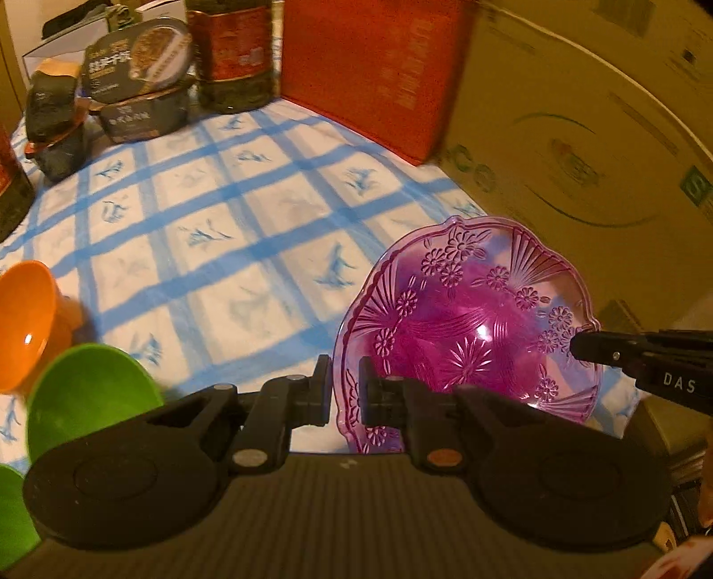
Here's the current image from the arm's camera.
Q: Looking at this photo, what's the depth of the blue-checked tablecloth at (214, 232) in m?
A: That's 0.377 metres.
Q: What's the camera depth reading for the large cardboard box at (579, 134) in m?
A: Maybe 0.260 metres.
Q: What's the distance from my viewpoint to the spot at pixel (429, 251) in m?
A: Approximately 0.196 metres.
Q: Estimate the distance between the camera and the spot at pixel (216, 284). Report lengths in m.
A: It's 0.337 metres away.
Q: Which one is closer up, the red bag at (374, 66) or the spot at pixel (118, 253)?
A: The spot at pixel (118, 253) sits closer.
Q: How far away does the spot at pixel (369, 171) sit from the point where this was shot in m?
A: 0.462 metres from the camera.
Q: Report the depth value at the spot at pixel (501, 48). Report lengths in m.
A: Depth: 0.290 metres.
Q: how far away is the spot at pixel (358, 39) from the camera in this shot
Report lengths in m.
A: It's about 0.392 metres away.
